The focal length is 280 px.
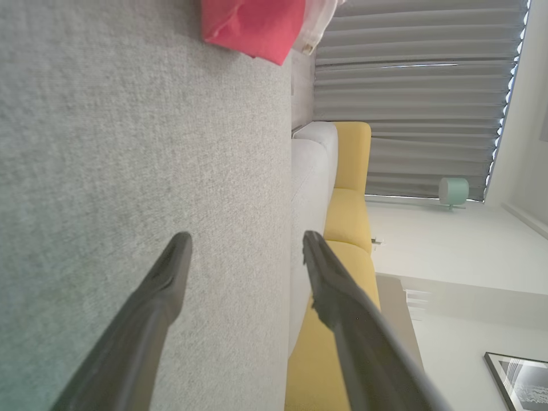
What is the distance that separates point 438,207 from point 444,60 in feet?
5.231

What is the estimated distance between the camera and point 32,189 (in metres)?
0.070

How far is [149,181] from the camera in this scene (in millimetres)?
110

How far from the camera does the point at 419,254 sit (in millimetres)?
2292

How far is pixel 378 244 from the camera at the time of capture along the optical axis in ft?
8.059

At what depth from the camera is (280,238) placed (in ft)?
1.050

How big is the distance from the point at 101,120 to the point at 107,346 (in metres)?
0.071

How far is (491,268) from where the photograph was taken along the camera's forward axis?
210.4 centimetres

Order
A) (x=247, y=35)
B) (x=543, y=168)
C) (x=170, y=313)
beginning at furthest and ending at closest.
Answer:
(x=543, y=168)
(x=247, y=35)
(x=170, y=313)

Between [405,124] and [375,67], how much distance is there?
2.466ft

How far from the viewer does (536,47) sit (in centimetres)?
293.7

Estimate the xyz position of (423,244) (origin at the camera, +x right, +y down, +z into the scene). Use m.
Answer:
(1.260, 0.331, 2.473)

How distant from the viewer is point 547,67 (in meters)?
2.964

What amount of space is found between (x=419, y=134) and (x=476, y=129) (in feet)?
1.896

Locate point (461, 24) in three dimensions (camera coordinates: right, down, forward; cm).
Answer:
(192.5, -186.7, 304.6)

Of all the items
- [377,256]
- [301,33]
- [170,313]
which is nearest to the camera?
[170,313]

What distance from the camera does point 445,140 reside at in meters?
3.436

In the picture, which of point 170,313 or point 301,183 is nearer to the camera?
point 170,313

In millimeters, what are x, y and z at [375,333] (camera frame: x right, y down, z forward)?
(24, 30, 67)

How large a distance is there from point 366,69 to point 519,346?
2.950 metres

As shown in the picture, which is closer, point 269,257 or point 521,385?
point 269,257

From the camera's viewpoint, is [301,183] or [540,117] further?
[540,117]

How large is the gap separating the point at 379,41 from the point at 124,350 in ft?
12.752
